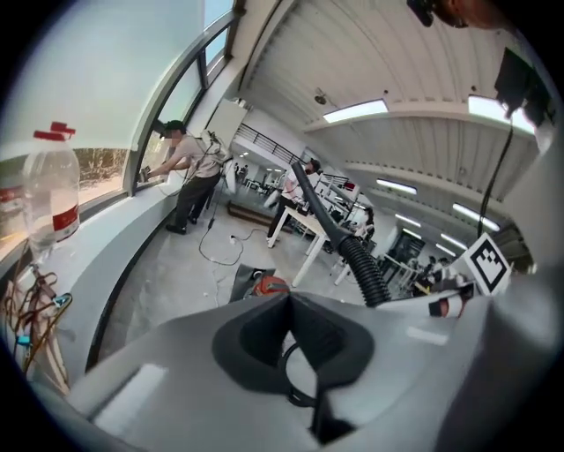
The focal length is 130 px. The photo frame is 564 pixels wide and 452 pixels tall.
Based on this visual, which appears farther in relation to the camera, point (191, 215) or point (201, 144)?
point (191, 215)

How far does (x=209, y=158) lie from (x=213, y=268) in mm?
1107

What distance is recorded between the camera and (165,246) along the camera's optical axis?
1027mm

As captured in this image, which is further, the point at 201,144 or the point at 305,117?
the point at 305,117

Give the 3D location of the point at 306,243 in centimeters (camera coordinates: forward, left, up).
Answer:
(341.1, -55.0, -44.5)

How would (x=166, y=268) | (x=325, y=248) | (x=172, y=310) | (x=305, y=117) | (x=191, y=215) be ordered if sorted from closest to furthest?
(x=172, y=310), (x=166, y=268), (x=191, y=215), (x=305, y=117), (x=325, y=248)

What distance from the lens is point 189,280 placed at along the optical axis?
88.2 cm

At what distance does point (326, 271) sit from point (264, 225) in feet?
5.724

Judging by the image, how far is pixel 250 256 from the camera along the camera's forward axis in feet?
5.480

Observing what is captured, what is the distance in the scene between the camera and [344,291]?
6.077 ft

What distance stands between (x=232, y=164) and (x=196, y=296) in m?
1.283

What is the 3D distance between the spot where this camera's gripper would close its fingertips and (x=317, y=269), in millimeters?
2305

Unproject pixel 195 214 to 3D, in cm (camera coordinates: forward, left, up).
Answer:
(164.8, 125.9, 15.7)

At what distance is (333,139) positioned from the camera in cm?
299.1

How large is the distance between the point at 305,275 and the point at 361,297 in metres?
1.090

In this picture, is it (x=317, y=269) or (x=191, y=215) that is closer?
(x=191, y=215)

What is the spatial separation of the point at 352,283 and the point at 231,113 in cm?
353.7

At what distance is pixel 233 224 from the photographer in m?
2.348

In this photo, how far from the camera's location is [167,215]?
1450mm

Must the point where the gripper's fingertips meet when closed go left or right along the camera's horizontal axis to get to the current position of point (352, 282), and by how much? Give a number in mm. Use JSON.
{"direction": "right", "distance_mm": 1288}

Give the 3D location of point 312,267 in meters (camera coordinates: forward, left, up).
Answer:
(2.231, -0.475, -0.713)

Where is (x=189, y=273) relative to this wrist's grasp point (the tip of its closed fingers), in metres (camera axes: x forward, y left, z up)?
(0.827, 0.814, -0.342)

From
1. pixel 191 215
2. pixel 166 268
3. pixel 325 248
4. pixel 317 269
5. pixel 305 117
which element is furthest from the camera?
pixel 325 248

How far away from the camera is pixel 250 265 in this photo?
1.490 m

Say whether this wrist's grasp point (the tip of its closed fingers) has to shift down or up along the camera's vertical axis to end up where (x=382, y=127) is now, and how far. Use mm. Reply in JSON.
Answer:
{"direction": "up", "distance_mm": 1814}

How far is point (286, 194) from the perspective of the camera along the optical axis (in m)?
2.170

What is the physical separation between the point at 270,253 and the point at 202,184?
133.7 cm
